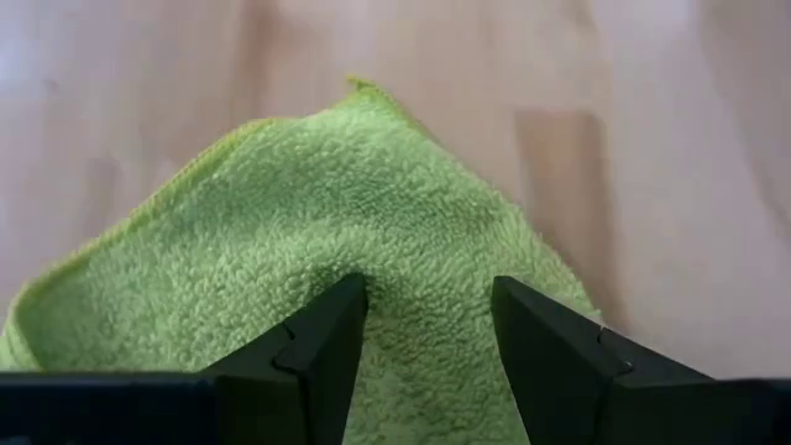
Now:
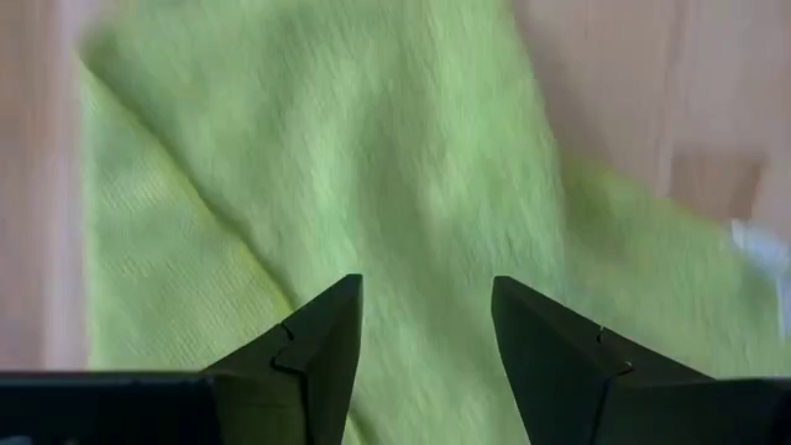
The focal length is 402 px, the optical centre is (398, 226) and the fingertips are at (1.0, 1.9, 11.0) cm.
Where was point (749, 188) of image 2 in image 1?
[593, 138]
